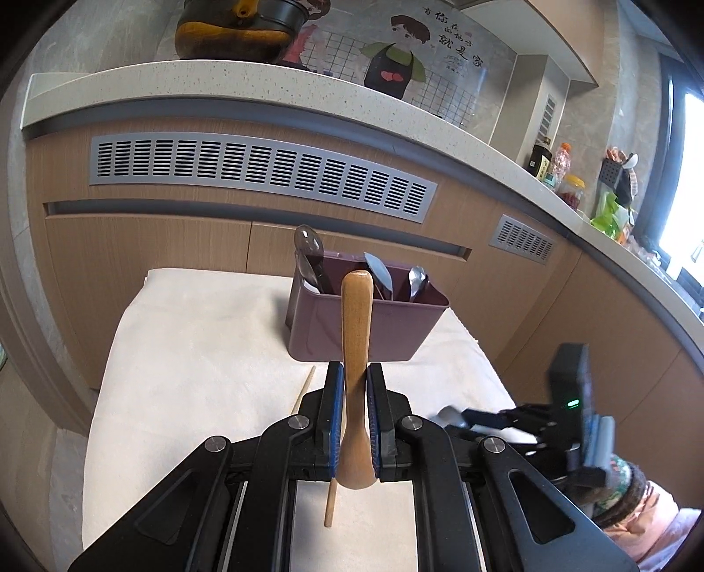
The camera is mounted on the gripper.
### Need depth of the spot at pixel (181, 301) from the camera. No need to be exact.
About 33 centimeters.

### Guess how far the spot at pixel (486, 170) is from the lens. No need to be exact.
41 centimeters.

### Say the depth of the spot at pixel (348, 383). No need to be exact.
12 centimeters from the camera.

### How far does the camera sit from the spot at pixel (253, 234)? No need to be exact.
40 centimeters, roughly.

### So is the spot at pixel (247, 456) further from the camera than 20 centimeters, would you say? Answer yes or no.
No.

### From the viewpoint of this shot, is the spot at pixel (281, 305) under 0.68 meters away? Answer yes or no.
Yes.

